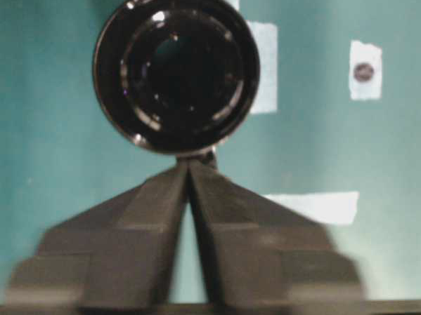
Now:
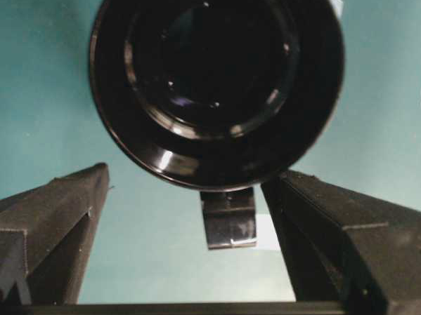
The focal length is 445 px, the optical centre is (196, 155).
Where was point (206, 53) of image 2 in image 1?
[180, 73]
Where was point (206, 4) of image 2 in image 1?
[176, 39]
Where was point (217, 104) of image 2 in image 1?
[192, 107]
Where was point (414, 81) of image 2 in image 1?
[340, 78]
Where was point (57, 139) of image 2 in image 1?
[78, 151]
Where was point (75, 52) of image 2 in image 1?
[87, 85]
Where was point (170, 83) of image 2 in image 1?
[156, 98]
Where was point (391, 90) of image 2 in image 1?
[323, 87]
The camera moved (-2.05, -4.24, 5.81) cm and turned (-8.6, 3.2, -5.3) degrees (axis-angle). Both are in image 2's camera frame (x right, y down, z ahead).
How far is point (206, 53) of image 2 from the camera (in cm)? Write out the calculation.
Match in image 1: (180, 73)
Lens distortion: small
With the camera's turn undone = (180, 73) rotated by (8.6, -3.2, 5.3) degrees = (165, -1)
Disparity in y = -1 - 53 = -54 px
Pixels from centre = -1 - 155 = -156 px
Depth = (focal length · move down - pixels from centre · move ahead) / disparity = (445 · (-4.24) - (-156) · 5.81) / (-54) = (-1886.8 - (-906.36)) / (-54) = -980.44 / (-54) = 18.2 cm
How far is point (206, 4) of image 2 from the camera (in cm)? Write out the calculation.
Match in image 1: (176, 39)
Lens distortion: small
With the camera's turn undone = (176, 39) rotated by (8.6, -3.2, 5.3) degrees = (164, -39)
Disparity in y = -39 - 4 = -43 px
Pixels from centre = -39 - 155 = -194 px
Depth = (focal length · move down - pixels from centre · move ahead) / disparity = (445 · (-4.24) - (-194) · 5.81) / (-43) = (-1886.8 - (-1127.14)) / (-43) = -759.66 / (-43) = 17.7 cm
